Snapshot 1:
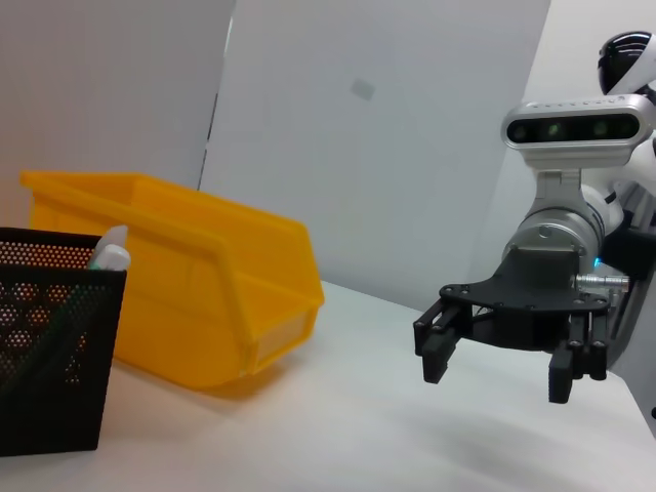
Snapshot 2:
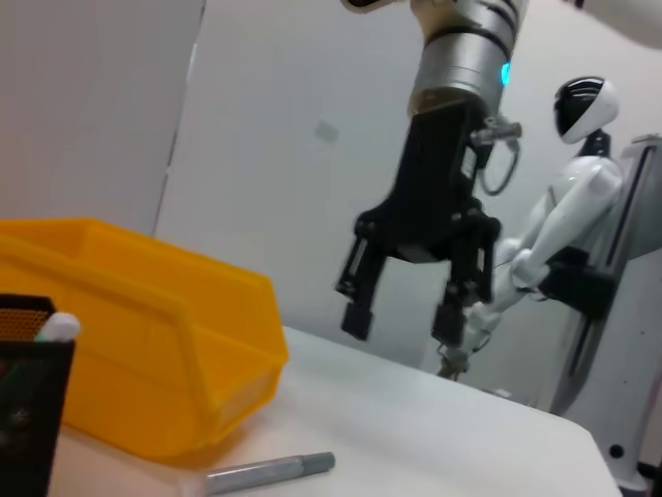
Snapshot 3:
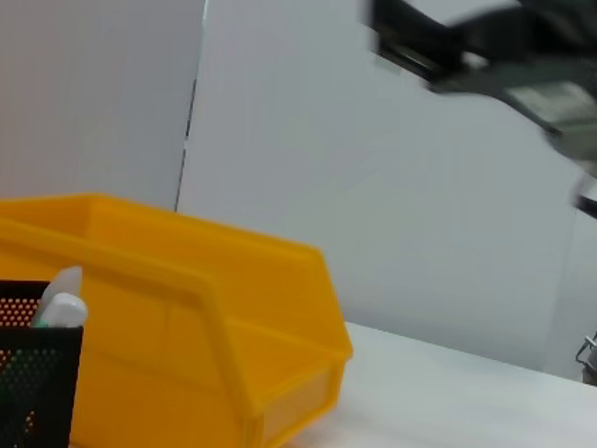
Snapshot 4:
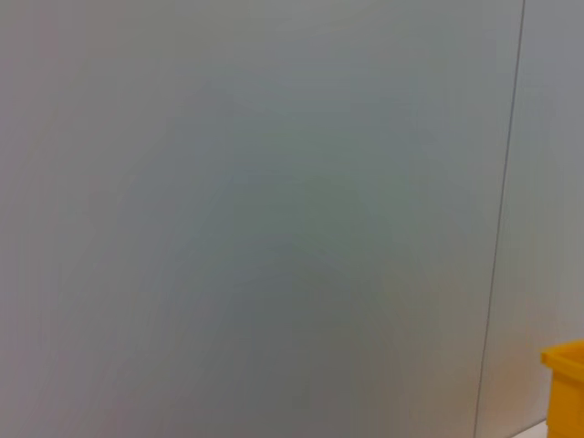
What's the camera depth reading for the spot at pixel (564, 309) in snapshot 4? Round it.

The camera is 56 cm from the spot at pixel (564, 309) in snapshot 4.

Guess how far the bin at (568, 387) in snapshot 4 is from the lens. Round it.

The bin at (568, 387) in snapshot 4 sits about 41 cm away.

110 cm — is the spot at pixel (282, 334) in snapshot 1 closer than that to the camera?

Yes

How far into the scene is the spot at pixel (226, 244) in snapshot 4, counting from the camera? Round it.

31 cm from the camera.

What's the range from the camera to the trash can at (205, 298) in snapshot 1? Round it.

Estimated at 43 cm.

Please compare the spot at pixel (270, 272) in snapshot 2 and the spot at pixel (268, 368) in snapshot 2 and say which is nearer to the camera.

The spot at pixel (268, 368) in snapshot 2 is in front.

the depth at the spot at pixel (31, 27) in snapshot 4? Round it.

Close to 24 cm.

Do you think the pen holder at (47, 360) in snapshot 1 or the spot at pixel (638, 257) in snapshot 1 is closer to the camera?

The pen holder at (47, 360) in snapshot 1, it seems.

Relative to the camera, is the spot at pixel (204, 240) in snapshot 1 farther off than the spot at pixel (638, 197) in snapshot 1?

No

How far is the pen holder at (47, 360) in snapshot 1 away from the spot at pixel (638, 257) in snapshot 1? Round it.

Approximately 187 cm.

